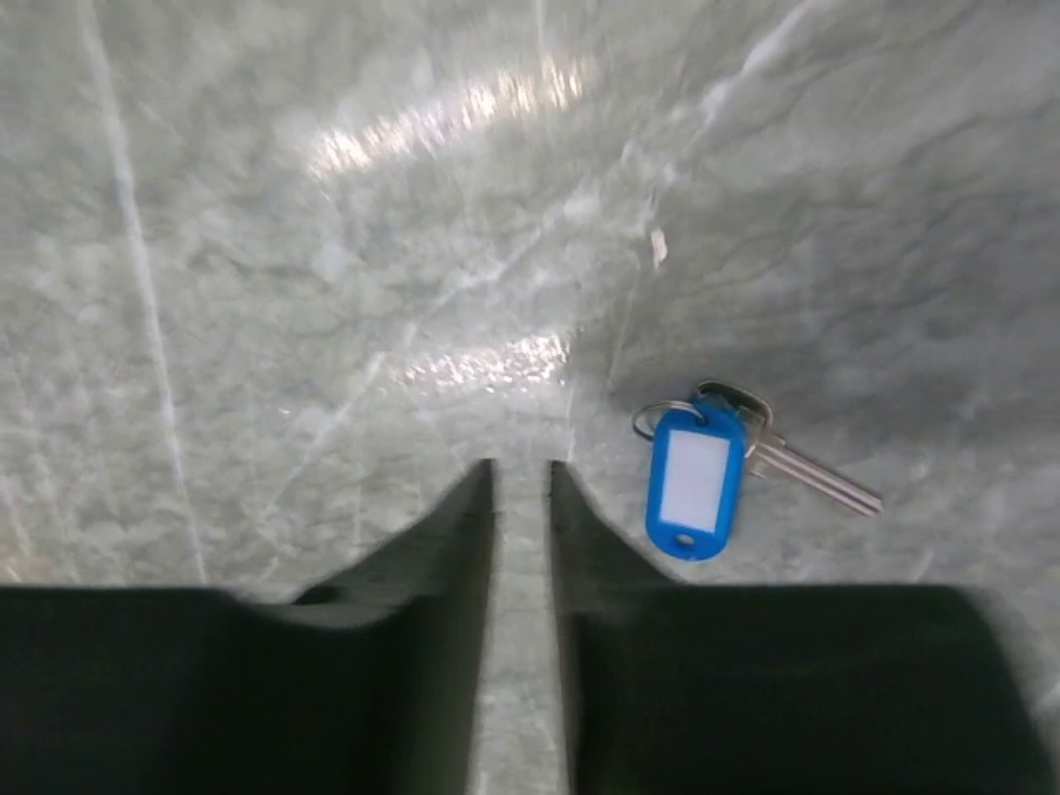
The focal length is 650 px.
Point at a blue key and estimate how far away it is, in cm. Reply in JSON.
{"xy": [698, 448], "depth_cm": 16.2}
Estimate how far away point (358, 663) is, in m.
0.05
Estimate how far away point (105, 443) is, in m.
0.24
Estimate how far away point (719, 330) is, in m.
0.15
